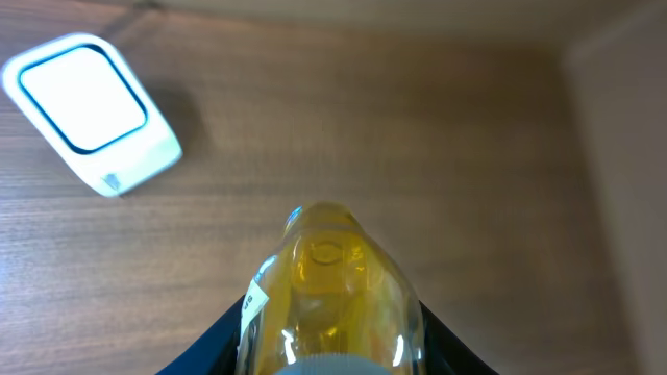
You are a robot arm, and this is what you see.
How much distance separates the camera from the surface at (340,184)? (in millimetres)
431 mm
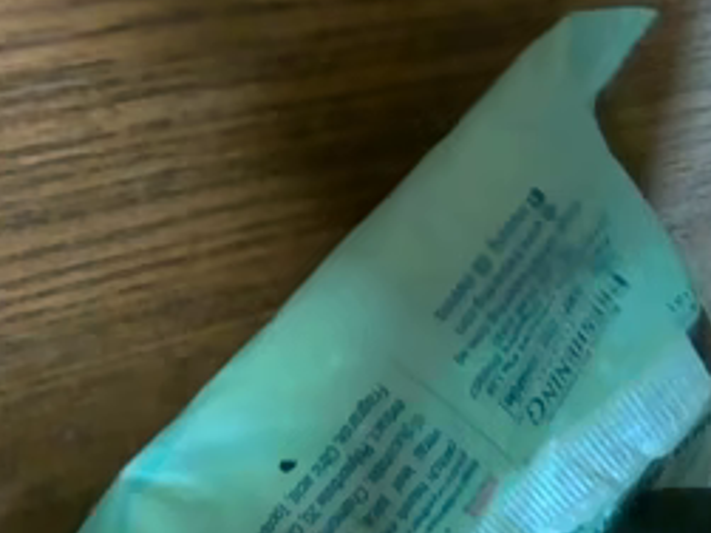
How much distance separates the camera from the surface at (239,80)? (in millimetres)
101 mm
